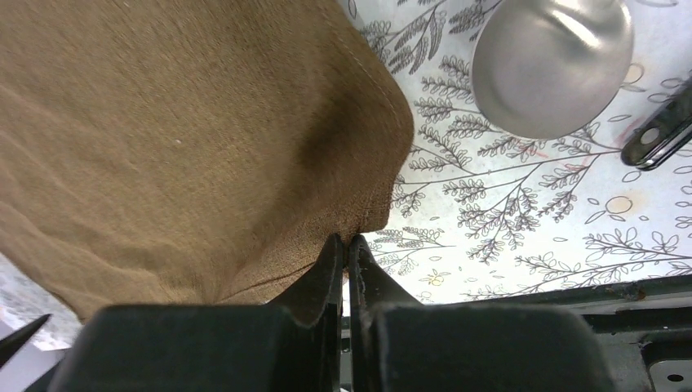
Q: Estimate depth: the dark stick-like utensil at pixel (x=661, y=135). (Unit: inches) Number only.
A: 4.7
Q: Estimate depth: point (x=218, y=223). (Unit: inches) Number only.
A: 9.0
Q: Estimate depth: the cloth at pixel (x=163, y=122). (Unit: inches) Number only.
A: 7.7
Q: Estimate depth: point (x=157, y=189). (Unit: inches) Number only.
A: 9.0
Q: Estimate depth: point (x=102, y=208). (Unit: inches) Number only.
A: 10.3
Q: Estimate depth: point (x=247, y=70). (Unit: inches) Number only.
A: 6.4
